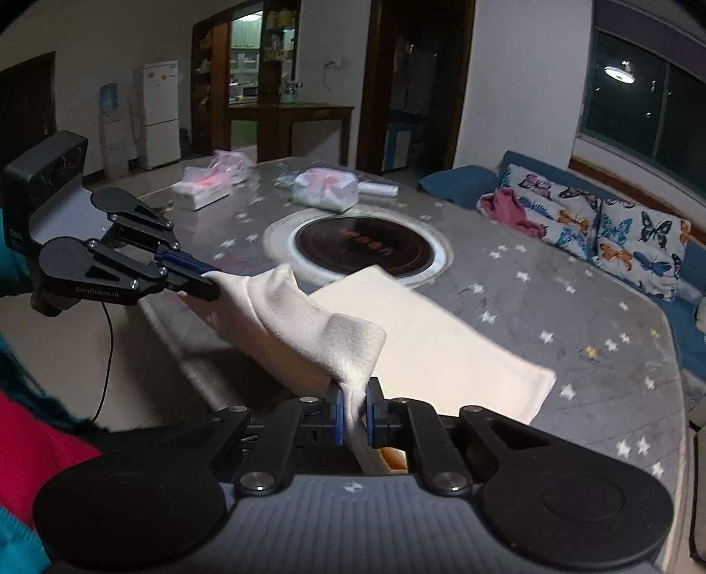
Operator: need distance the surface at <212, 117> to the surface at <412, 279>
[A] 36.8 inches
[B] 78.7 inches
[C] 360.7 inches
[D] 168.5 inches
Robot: D
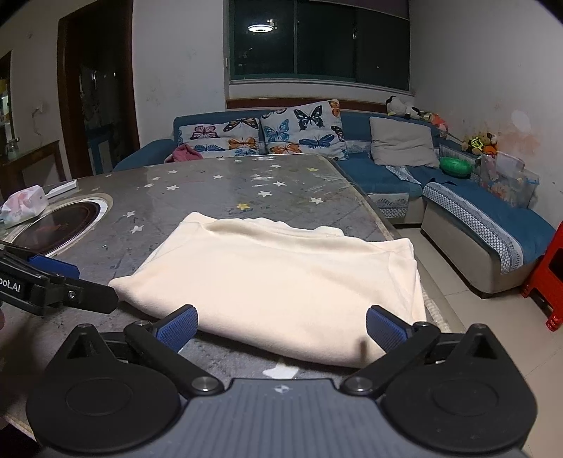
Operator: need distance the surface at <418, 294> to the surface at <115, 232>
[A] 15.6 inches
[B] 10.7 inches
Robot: A
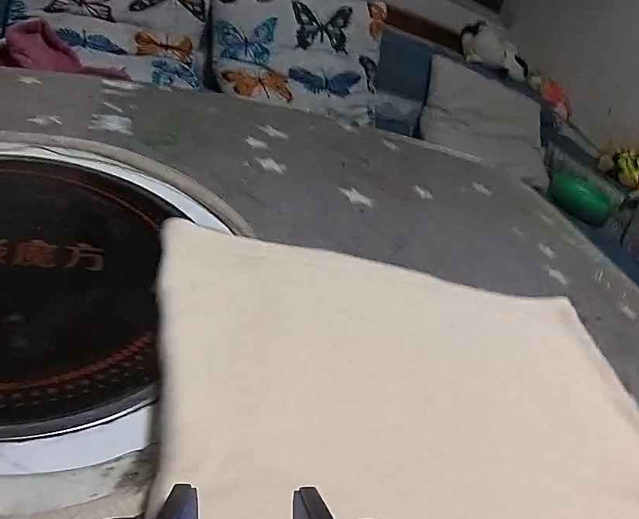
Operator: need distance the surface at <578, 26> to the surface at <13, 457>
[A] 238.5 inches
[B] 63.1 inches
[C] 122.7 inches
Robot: C
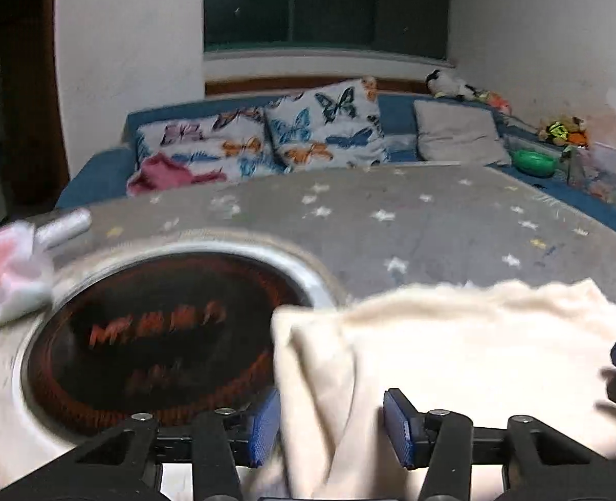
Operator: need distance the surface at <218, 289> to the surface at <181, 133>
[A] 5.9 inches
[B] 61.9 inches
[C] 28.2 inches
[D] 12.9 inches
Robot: B
